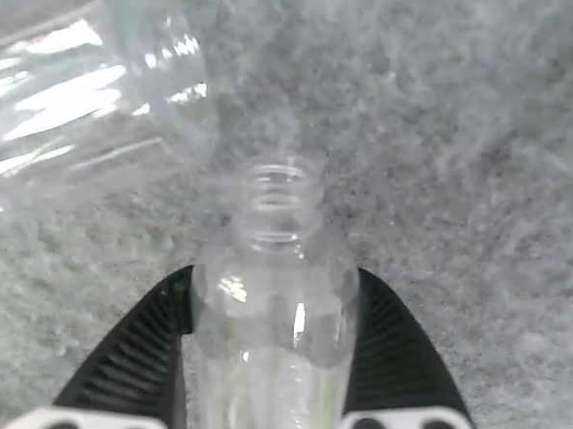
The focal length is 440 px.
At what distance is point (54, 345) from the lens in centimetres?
15.9

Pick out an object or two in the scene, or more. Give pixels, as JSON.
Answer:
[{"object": "clear uncapped bottle", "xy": [271, 345]}]

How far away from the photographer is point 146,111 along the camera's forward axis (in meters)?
0.12

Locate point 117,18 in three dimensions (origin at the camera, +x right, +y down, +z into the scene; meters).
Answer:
(-0.040, -0.047, 0.106)

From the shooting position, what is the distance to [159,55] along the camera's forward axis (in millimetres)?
109

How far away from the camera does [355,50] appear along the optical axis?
0.10 metres

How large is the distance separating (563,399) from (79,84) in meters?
0.18

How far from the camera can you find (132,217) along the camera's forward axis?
0.13 metres

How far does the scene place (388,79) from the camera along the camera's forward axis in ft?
0.35

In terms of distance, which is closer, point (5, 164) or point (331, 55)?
point (331, 55)

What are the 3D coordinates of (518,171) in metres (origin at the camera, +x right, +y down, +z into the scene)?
(0.060, -0.011, 0.114)

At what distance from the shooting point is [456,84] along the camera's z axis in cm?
10.5

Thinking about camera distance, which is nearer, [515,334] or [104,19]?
[104,19]

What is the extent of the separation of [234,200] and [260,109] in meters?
0.03

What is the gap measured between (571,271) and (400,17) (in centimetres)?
8.7

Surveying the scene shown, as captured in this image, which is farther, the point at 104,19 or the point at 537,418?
the point at 537,418

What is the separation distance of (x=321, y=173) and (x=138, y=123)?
2.00 inches

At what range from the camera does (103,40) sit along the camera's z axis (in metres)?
0.11
